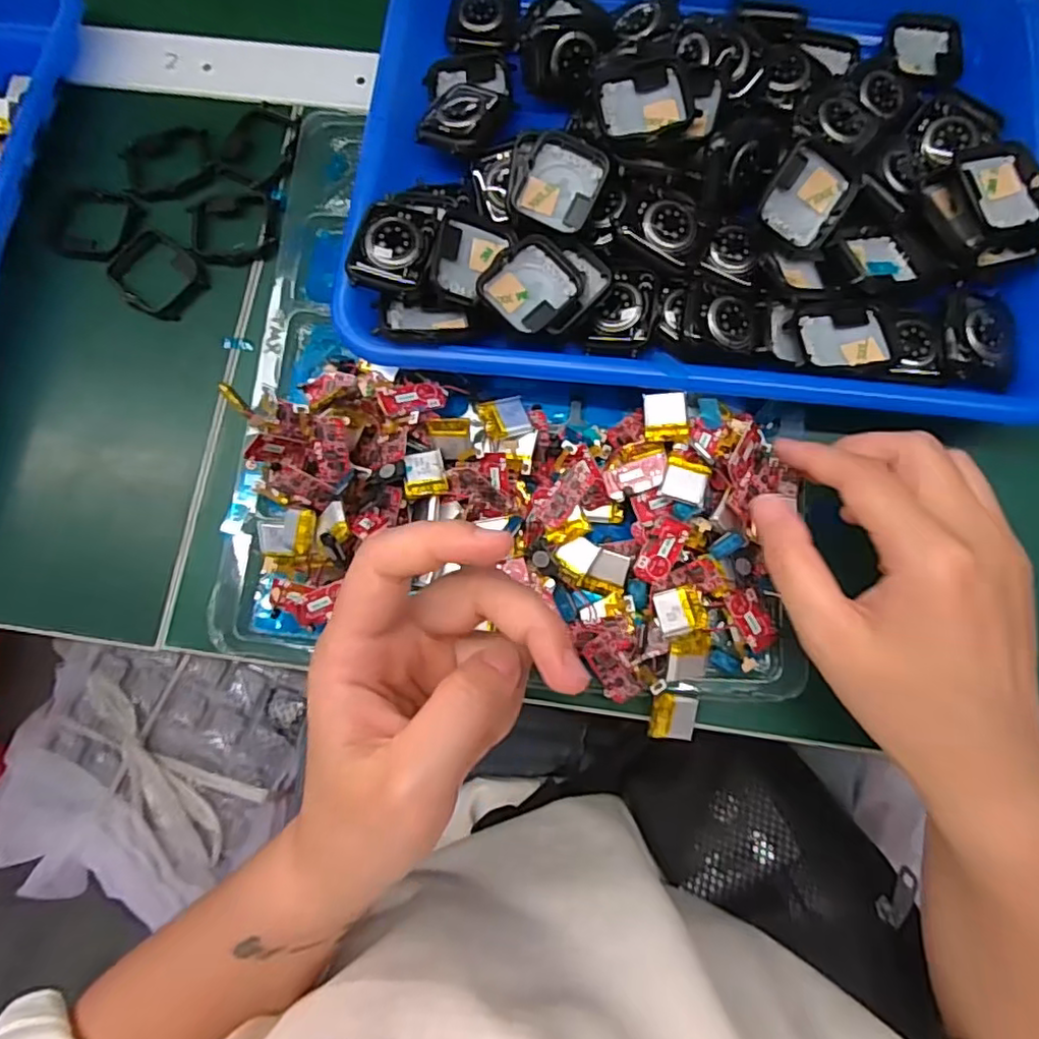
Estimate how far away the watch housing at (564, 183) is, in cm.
28.8
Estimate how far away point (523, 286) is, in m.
0.28
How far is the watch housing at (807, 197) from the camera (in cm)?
28.7
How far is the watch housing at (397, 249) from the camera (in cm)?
28.3
